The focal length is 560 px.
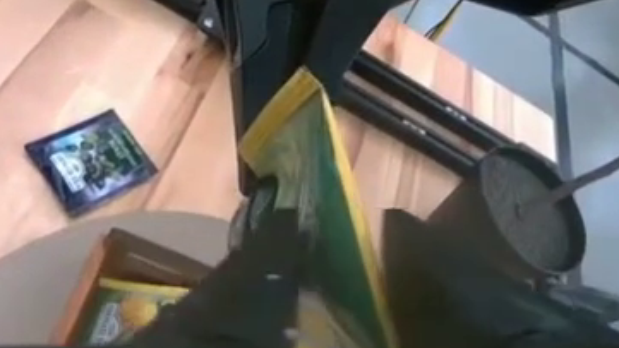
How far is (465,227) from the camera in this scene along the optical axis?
1.593 feet

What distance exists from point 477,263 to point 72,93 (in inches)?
16.38

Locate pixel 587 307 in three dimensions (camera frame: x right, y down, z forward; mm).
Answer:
(275, 131, 565)

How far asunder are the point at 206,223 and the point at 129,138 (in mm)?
91

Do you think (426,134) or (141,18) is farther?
(426,134)

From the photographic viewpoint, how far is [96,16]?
0.475 m

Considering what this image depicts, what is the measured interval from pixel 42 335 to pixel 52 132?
14.7cm

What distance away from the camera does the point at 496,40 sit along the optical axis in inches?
98.23

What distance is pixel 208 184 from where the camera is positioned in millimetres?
454

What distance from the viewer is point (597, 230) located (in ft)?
7.147

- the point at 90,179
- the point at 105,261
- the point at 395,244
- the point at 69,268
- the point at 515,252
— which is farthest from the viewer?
the point at 515,252

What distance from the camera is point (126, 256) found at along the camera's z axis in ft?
1.153

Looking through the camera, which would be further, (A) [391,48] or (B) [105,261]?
(A) [391,48]

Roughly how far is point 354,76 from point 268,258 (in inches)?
20.63

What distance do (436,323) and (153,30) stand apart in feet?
1.555

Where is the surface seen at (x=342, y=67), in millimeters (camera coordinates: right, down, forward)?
(9, -28, 147)

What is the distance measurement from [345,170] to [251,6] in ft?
0.189

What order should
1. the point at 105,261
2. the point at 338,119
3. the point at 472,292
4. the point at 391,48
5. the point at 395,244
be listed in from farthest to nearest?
the point at 391,48 > the point at 338,119 > the point at 105,261 > the point at 395,244 > the point at 472,292

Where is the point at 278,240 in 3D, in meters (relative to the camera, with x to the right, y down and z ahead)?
(-0.005, 0.010, 0.088)

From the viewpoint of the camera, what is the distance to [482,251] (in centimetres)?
47.6

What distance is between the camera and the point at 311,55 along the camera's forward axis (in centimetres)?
14.4

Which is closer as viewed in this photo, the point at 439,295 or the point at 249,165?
the point at 439,295

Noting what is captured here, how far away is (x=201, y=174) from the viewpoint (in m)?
0.456
